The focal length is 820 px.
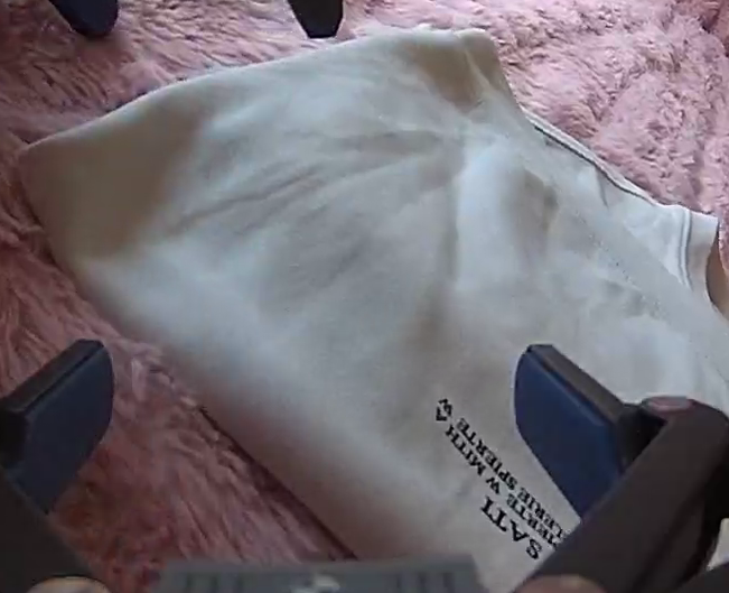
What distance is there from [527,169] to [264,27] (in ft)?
0.41

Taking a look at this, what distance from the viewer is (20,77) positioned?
204 mm

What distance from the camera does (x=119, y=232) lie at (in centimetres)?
19.5

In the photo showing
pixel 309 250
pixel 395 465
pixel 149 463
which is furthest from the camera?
pixel 309 250

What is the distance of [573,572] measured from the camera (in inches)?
2.62

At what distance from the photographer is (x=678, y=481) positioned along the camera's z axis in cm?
8.1

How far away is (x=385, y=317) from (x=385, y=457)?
4.6 cm

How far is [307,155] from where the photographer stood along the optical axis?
239 mm

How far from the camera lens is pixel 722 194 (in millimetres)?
617

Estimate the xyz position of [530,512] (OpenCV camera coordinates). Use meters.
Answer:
(0.044, 0.059, 0.218)

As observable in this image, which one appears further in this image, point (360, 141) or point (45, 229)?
point (360, 141)

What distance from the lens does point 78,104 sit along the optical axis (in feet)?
0.70

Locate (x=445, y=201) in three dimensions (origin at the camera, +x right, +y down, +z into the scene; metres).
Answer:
(0.027, -0.032, 0.280)

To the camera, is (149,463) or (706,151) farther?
(706,151)

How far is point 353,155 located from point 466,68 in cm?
13.4

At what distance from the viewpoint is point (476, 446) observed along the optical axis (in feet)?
0.72

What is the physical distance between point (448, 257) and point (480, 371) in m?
0.04

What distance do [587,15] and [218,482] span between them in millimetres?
671

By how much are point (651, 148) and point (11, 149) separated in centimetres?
45.3

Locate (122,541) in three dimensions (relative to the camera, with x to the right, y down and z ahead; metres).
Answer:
(-0.045, 0.048, 0.151)

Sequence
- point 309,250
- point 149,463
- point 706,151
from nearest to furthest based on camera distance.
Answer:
point 149,463, point 309,250, point 706,151

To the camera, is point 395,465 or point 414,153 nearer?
point 395,465

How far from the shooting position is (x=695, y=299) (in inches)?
15.67
